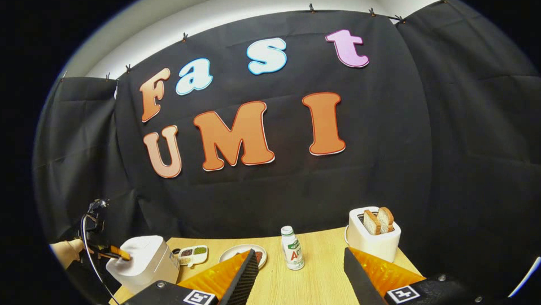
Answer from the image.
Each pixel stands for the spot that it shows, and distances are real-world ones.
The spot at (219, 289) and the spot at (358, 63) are 953 mm apart.
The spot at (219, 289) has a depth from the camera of 74 mm.
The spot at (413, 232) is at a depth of 678 mm.
